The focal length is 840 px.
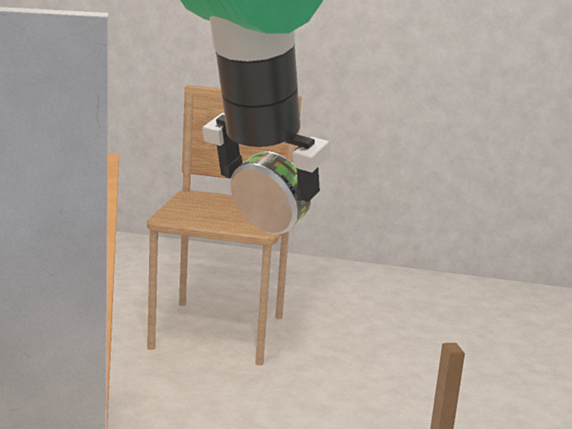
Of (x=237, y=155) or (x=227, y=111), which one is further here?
(x=237, y=155)

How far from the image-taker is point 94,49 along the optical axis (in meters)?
0.397

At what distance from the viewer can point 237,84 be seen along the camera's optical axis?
773 millimetres

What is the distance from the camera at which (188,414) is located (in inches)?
98.48

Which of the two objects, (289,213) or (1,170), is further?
(289,213)

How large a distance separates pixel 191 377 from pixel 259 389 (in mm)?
228

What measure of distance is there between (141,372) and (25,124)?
7.896 feet

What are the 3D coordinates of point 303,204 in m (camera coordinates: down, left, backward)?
(-0.010, -0.018, -0.862)

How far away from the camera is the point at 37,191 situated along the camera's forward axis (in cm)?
41.4

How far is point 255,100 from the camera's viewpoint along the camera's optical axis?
778 millimetres

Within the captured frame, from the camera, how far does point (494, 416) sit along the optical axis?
2610 mm

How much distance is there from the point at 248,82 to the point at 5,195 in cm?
38.7

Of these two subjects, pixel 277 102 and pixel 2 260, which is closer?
pixel 2 260

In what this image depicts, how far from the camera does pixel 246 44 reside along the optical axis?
744 millimetres

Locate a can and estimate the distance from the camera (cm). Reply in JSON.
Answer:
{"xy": [268, 192], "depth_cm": 85.9}

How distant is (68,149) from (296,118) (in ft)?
1.397

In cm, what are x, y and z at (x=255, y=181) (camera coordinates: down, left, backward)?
(-3.4, 3.1, -86.1)

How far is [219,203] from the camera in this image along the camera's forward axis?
117.12 inches
